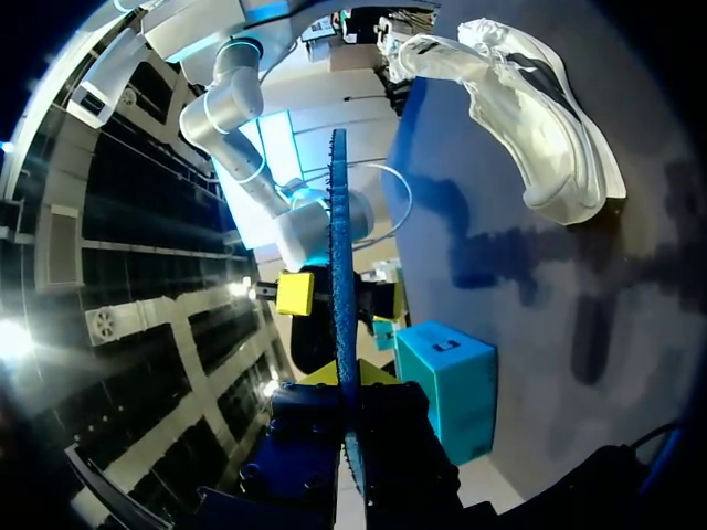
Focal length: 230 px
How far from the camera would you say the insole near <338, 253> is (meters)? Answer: 0.089 meters.
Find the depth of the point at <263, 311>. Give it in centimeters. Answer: 555.7 centimeters.
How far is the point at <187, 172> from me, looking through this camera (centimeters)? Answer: 367.7 centimeters.
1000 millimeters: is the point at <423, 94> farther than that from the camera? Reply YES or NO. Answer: NO.
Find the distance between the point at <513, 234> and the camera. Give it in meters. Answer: 0.295 meters.
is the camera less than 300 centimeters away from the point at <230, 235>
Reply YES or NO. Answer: NO.
